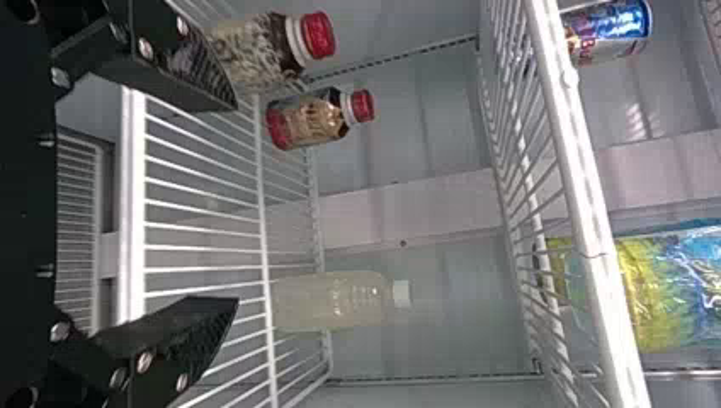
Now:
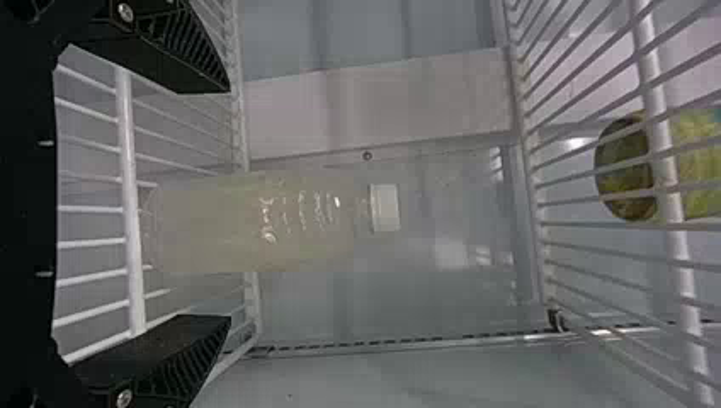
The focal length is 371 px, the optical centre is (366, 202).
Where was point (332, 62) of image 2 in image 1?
[376, 178]
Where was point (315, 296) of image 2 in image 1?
[370, 344]
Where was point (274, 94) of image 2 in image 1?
[339, 205]
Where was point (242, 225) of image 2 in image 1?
[323, 306]
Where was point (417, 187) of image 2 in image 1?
[439, 266]
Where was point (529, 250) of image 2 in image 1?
[523, 313]
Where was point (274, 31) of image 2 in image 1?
[338, 160]
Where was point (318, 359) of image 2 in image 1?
[371, 388]
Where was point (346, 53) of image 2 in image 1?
[386, 173]
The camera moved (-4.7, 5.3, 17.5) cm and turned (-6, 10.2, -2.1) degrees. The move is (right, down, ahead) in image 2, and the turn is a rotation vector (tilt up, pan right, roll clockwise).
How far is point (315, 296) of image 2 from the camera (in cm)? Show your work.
Same point in image 1: (370, 344)
Lens distortion: small
With the camera's turn undone = (370, 344) rotated by (6, -10.2, 2.1) degrees = (300, 302)
Shift in x = 300 - 315 = -15 px
Pixels from centre = 300 - 366 = -66 px
Depth = (focal length * move right - pixels from centre * move ahead) / shift = (371 * (-4.7) - (-66) * 17.5) / (-15) = (-1743.7 - (-1155)) / (-15) = -588.7 / (-15) = 39.2 cm
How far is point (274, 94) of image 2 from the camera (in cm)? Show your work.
Same point in image 1: (339, 205)
Lens distortion: small
With the camera's turn undone = (339, 205) rotated by (6, -10.2, 2.1) degrees = (271, 163)
Shift in y = 163 - 94 = 69 px
Pixels from centre = 163 - 202 = -39 px
Depth = (focal length * move down - pixels from centre * move ahead) / shift = (371 * 5.3 - (-39) * 17.5) / 69 = (1966.3 - (-682.5)) / 69 = 2648.8 / 69 = 38.4 cm
